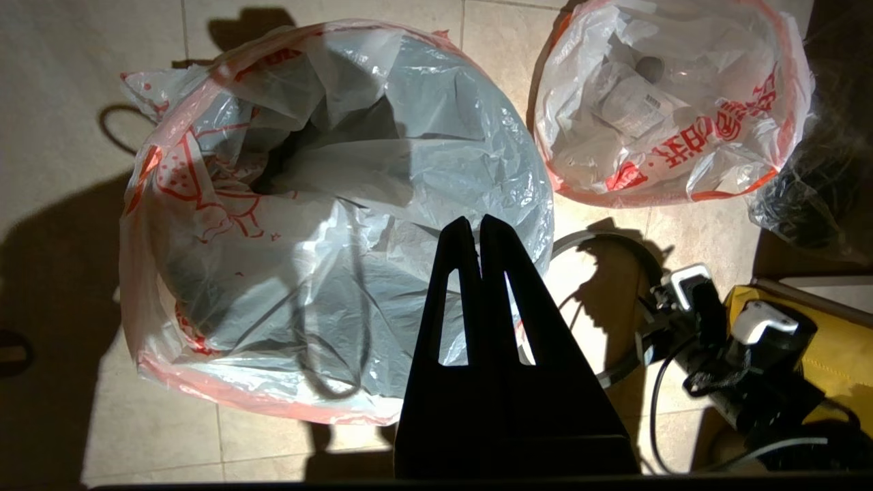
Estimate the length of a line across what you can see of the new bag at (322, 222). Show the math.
Actual size ≈ 26.3 cm
Edge pixels: (120, 221), (554, 224)
Size in the image = √((554 - 120)² + (224 - 221)²) = 434 px
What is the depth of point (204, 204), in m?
0.266
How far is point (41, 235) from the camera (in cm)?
50.6
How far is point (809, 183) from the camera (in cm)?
62.8
